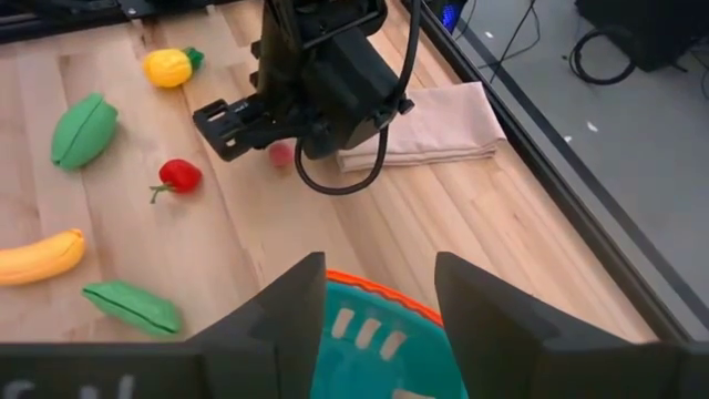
Query: What's the along-axis gap between the gripper tips and the red toy strawberry located at column 181, row 175? In centimetres, please.
Result: 28.3
Query: The red toy strawberry located at column 181, row 175 sideways from the fingers: how far? In centimetres, please.
Result: 20.0 to the left
